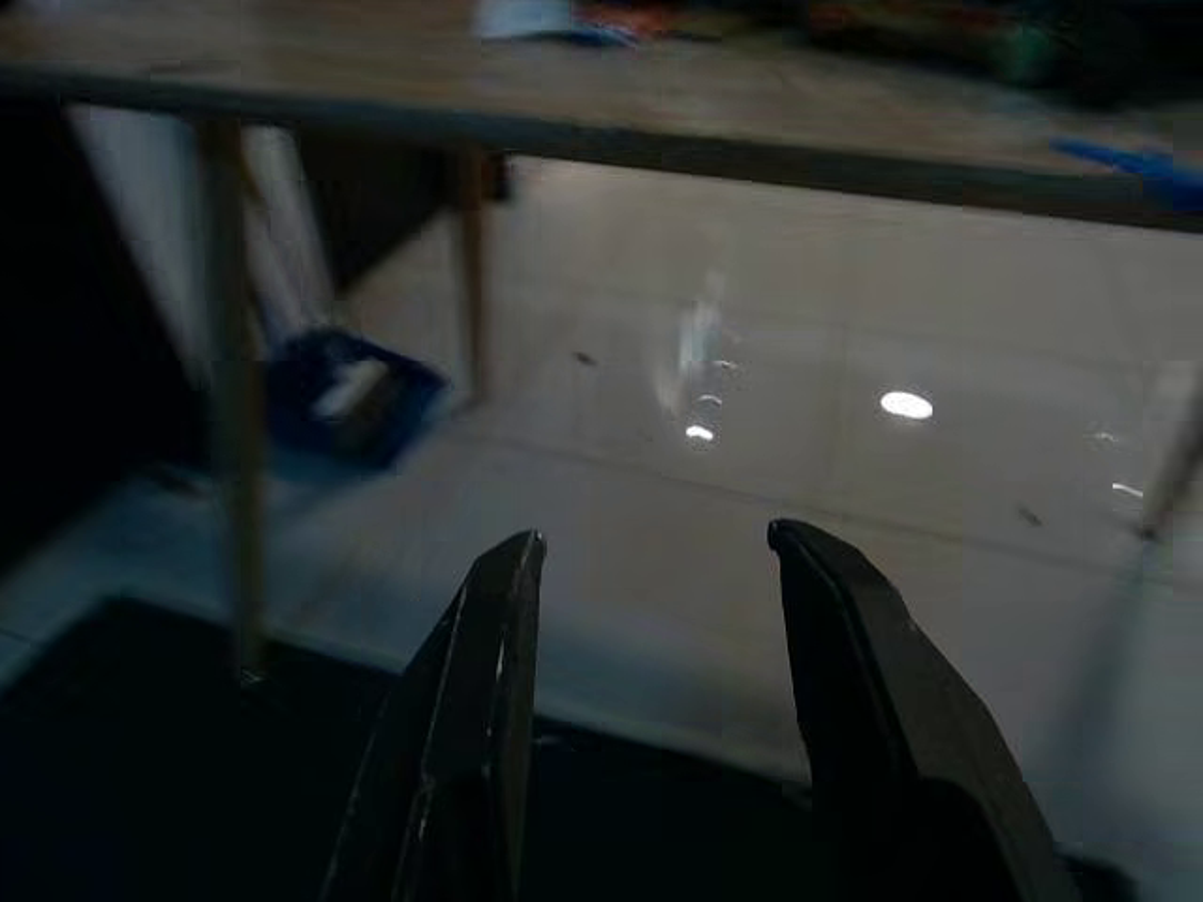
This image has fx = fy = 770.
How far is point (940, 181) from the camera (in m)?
0.32
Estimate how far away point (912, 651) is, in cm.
8.0
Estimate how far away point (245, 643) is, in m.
0.92
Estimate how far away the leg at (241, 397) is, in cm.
70.3
